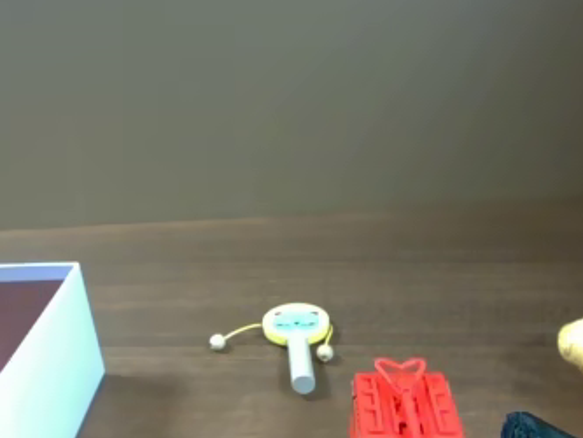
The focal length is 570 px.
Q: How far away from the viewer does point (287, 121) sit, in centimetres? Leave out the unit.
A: 58.8
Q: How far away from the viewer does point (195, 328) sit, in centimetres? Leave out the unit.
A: 44.4
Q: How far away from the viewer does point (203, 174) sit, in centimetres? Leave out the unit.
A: 60.9
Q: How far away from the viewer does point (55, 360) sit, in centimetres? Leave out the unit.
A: 31.7
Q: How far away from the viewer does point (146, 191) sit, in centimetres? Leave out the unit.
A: 61.6
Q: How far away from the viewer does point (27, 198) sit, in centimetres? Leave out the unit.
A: 61.4
